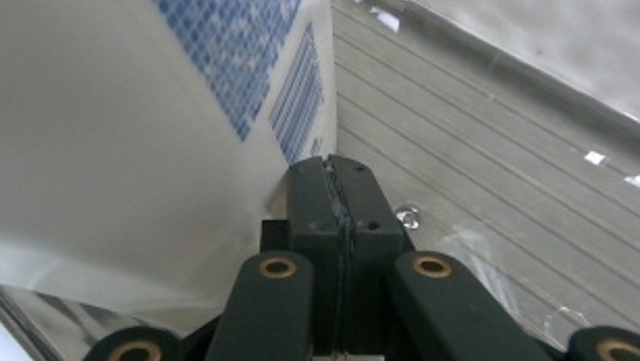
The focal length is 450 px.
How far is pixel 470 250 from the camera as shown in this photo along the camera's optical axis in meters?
0.146

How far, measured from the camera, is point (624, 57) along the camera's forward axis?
0.141 meters

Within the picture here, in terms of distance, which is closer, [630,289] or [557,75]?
[630,289]

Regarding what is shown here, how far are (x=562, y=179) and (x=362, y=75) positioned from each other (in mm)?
75

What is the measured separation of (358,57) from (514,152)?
0.212ft

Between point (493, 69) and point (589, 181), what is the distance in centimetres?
4.9

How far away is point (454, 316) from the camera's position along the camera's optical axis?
0.205 feet

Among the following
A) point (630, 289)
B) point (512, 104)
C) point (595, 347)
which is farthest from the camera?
point (512, 104)

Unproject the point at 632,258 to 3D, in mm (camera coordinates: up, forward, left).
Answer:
(-23, 143, -94)

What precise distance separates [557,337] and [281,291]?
106mm

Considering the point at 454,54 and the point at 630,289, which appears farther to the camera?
the point at 454,54

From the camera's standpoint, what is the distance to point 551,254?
0.475 feet

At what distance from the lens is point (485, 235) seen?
0.484 ft

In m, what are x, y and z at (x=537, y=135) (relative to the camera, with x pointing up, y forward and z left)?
(0.015, 0.157, -0.073)

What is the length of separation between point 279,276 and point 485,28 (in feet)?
0.447

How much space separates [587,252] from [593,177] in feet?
0.082

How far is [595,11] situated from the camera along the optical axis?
13.5 cm

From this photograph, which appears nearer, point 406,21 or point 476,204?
point 476,204

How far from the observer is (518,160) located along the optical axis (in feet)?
0.508

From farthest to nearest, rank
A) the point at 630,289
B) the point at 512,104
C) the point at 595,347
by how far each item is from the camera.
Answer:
the point at 512,104, the point at 630,289, the point at 595,347

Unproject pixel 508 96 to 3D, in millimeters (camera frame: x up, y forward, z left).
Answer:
(30, 162, -65)

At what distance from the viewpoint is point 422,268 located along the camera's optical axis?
0.243 ft

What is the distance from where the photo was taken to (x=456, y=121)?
0.161m
